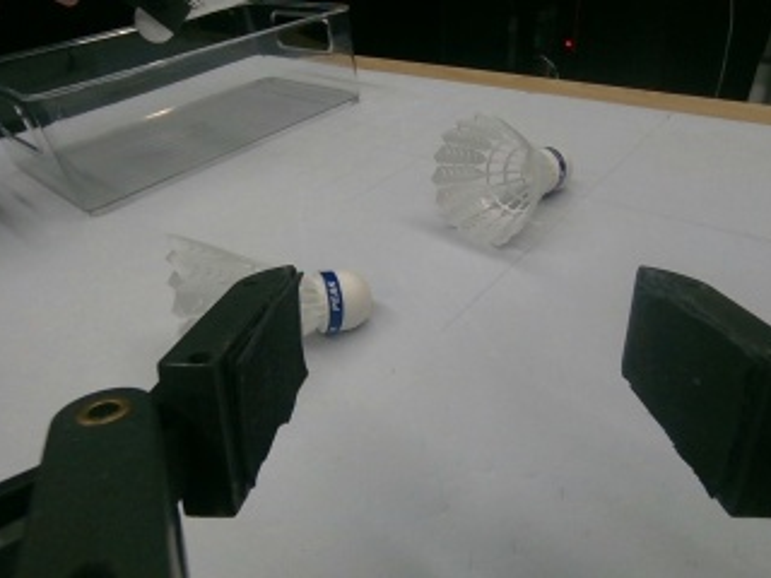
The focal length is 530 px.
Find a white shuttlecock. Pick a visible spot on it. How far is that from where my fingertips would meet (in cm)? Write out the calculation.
Where the fingertips would meet: pixel (464, 319), depth ≈ 11.2 cm
White shuttlecock: pixel (497, 174), depth ≈ 26.7 cm
Forward = object depth - fingertip depth = 26.7 - 11.2 = 15.5 cm
Right of the fingertips ≈ 2.9 cm
Down from the fingertips ≈ -6.5 cm
Straight-line distance = √(forward² + right² + down²) = √(15.5² + 2.9² + (-6.5)²) = 17.1 cm
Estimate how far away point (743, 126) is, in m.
0.353
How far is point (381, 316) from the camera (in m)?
0.229
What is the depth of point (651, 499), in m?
0.152
